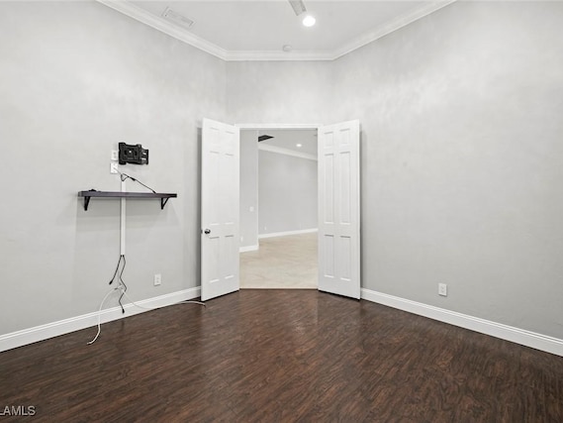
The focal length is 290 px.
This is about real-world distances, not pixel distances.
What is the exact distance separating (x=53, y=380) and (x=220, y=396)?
1.17 metres

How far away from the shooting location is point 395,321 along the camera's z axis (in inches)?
117

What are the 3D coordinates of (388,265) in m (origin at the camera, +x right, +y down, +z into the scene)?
(1.28, 0.65, 3.44)

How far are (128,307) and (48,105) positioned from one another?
6.79 feet

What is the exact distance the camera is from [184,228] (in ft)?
11.8

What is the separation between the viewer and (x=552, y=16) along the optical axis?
2.31 m

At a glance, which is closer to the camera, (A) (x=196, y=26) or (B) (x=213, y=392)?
(B) (x=213, y=392)

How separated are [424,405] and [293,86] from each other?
147 inches

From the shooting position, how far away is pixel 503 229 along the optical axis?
2.57 meters

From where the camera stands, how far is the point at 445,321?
2915 mm

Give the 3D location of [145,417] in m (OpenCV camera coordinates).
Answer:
(-0.76, 1.16, 1.64)

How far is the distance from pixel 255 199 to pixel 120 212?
5024 mm

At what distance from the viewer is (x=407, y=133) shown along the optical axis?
10.7 ft

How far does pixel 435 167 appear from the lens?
3019mm

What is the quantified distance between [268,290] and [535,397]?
9.32ft

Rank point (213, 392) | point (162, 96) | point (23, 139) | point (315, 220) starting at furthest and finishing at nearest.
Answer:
point (315, 220) > point (162, 96) > point (23, 139) > point (213, 392)

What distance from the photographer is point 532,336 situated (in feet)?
7.89

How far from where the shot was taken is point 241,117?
13.2 feet

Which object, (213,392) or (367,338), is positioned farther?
(367,338)

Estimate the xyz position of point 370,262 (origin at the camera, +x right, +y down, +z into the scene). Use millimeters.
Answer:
(1115, 631, 3616)

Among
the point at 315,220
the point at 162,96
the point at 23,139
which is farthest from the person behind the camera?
the point at 315,220

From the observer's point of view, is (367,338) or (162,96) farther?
(162,96)

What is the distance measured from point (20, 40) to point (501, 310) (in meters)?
4.75
